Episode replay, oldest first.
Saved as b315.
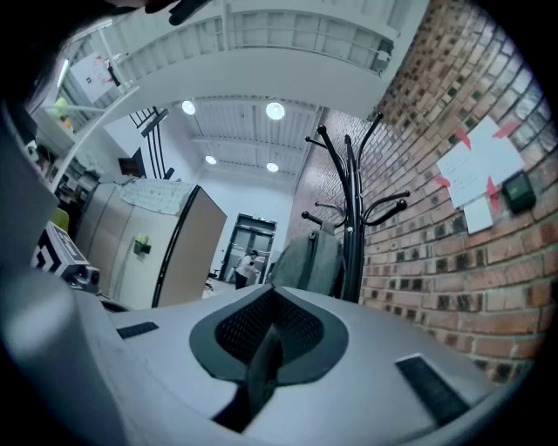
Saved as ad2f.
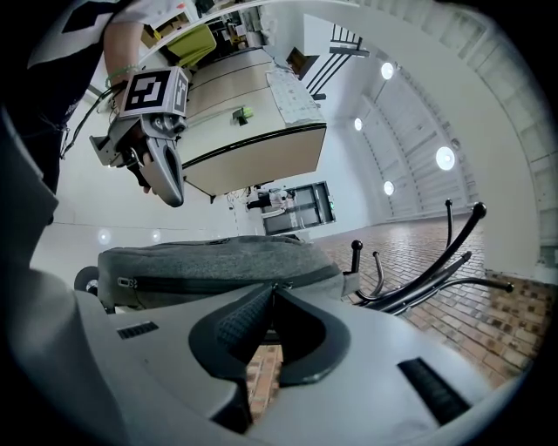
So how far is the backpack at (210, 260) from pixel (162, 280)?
54 millimeters
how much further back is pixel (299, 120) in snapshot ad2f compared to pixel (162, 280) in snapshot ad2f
941 millimeters
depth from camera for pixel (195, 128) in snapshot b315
3884 millimeters
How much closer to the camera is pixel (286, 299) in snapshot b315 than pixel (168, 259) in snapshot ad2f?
28 millimeters
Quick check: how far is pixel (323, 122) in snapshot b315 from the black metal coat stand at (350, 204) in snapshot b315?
3362 millimeters
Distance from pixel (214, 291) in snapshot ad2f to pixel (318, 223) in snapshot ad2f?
4619 millimeters
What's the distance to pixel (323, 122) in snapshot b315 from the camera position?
2596 millimeters
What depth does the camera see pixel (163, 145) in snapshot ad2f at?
135 millimeters
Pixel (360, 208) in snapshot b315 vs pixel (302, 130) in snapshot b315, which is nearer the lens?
pixel (360, 208) in snapshot b315
